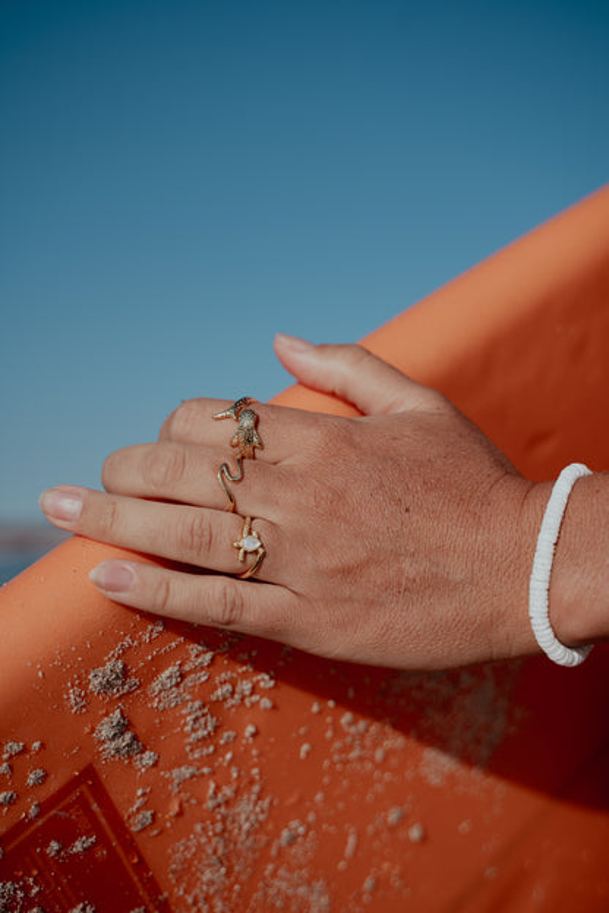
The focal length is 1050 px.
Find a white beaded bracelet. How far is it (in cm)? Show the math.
Location: (546, 571)
Edges: (549, 657), (564, 468)
Apparent size = √((564 - 549)² + (657 - 468)²) = 190 px
Actual size ≈ 6.3 cm
Distance = focal length · actual size / apparent size = 1050 · 6.3 / 190 = 34.8 cm
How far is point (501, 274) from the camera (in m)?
0.453
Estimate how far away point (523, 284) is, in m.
0.449
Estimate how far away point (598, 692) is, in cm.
46.3
